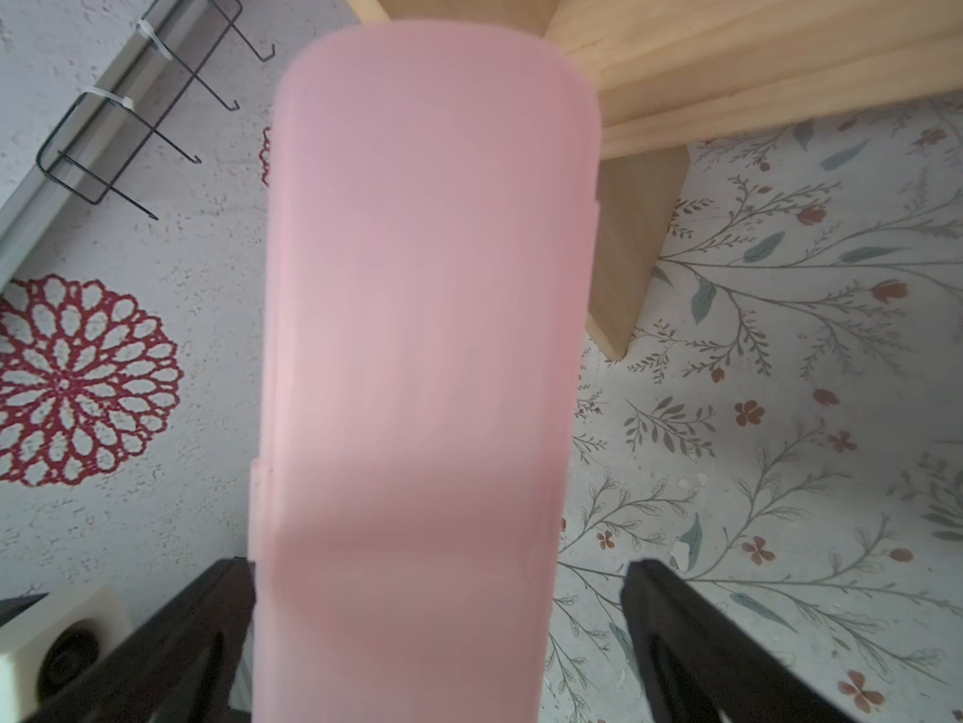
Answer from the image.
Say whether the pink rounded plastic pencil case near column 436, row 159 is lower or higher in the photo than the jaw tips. higher
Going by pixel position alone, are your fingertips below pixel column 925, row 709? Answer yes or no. no
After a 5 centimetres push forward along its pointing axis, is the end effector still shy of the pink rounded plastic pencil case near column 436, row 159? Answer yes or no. no
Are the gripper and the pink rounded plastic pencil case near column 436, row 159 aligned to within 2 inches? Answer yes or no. no
